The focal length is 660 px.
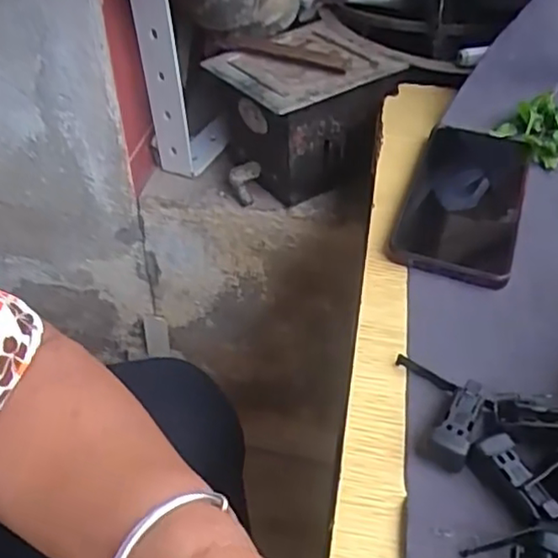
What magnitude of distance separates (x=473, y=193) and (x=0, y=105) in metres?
0.479

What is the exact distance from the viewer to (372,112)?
0.595 meters

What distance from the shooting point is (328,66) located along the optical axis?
0.580 meters

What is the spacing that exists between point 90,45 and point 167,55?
0.215 feet

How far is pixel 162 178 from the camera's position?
25.98 inches

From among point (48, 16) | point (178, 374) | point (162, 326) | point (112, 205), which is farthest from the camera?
point (162, 326)

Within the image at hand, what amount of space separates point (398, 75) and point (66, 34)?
0.285 m

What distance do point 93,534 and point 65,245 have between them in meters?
0.488

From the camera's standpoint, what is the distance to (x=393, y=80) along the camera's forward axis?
1.923 ft

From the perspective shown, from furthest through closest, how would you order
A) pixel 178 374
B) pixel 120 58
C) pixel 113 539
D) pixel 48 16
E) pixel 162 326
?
pixel 162 326, pixel 120 58, pixel 48 16, pixel 178 374, pixel 113 539

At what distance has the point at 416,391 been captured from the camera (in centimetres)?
35.8

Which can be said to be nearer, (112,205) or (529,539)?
(529,539)

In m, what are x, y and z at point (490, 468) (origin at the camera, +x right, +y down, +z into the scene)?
(0.100, 0.090, 0.315)

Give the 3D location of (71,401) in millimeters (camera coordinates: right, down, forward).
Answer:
(-97, 57, 300)

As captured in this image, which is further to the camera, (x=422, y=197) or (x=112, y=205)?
(x=422, y=197)

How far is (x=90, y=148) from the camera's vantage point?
604 mm

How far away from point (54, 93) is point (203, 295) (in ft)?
0.840

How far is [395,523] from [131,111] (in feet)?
1.490

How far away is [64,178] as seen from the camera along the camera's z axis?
63.4 cm

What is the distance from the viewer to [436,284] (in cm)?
42.3

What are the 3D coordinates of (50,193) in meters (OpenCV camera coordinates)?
(-0.229, -0.085, 0.649)

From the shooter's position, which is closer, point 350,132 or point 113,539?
point 113,539

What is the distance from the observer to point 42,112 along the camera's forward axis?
58.6cm
